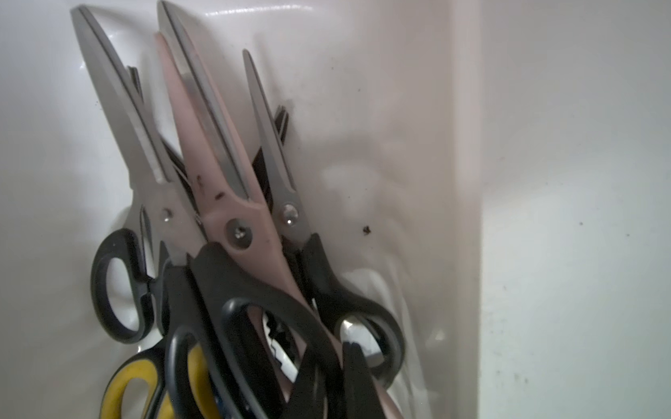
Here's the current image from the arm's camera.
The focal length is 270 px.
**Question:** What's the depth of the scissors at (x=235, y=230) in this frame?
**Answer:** 3.8 inches

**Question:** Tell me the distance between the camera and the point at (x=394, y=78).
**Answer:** 4.4 inches

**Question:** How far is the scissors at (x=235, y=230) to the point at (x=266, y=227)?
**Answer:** 0.5 inches

